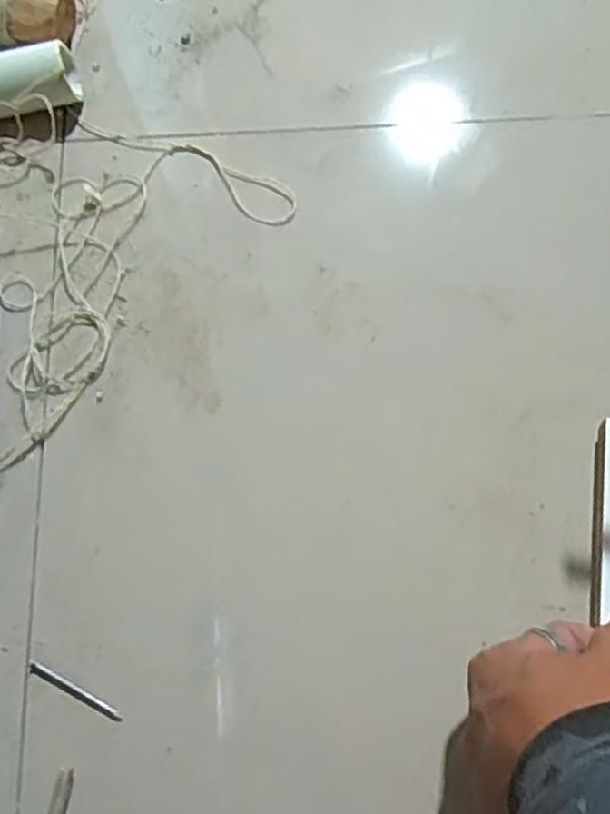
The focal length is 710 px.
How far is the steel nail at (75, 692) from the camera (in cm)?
32.3
